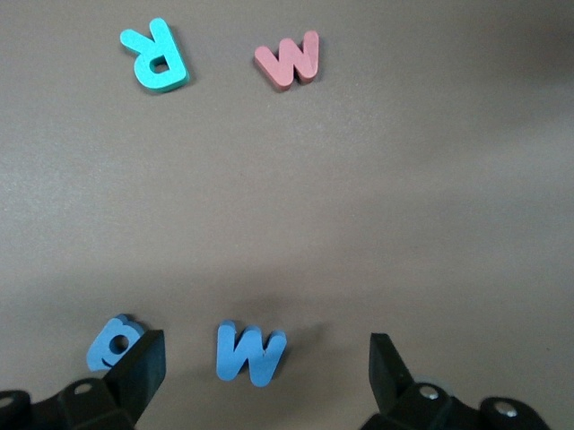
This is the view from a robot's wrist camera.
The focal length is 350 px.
> What horizontal-and-vertical displacement aligns the gripper with the pink letter at (280, 71) (meters)? Answer in a sentence.
Slide 0.005 m right and 0.138 m up.
> The teal letter at (154, 51), left of the hand or right of it? Tell me briefly.
Left, judging by the image.
> What's the camera's distance to the teal letter at (154, 51) (meters)? Answer in a sentence.
The depth is 0.179 m.
> How far ahead, along the approach direction, is the pink letter at (280, 71) from the gripper fingers (meters)? Tell me briefly.
About 0.032 m, forward only.
